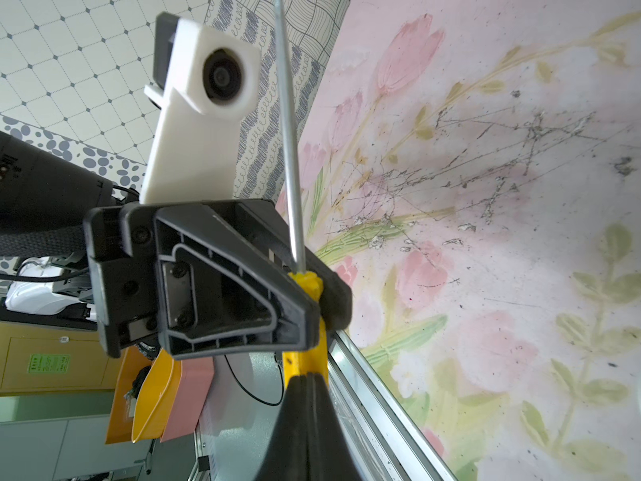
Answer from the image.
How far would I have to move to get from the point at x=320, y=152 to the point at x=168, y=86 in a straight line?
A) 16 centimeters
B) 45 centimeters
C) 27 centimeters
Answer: B
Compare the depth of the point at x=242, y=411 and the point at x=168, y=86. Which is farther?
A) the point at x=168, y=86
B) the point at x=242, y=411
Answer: B
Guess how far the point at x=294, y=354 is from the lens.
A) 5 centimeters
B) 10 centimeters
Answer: B
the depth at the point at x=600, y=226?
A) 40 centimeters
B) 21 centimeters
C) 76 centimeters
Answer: B
